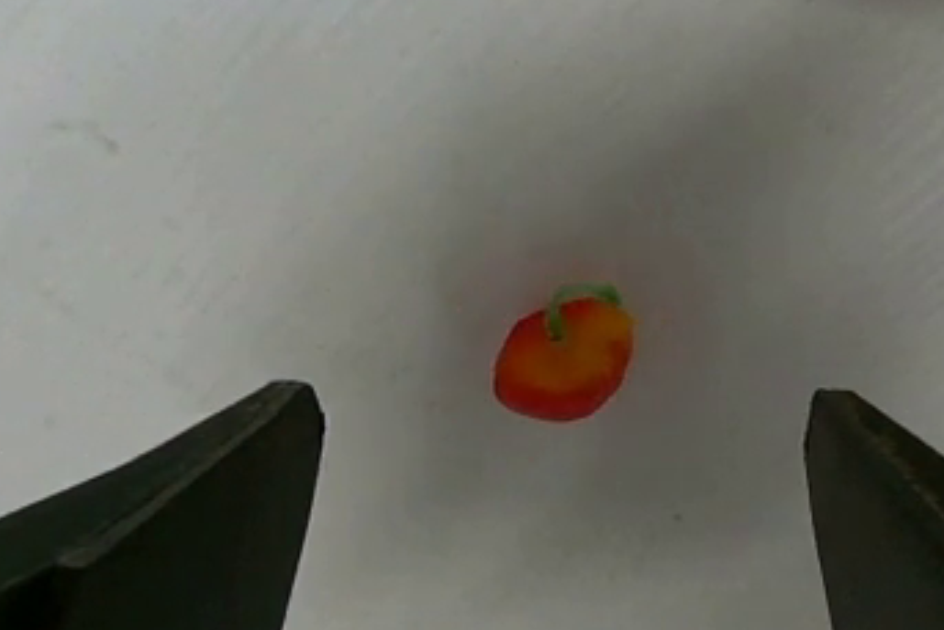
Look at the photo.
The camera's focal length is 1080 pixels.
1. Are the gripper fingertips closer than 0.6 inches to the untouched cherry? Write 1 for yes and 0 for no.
0
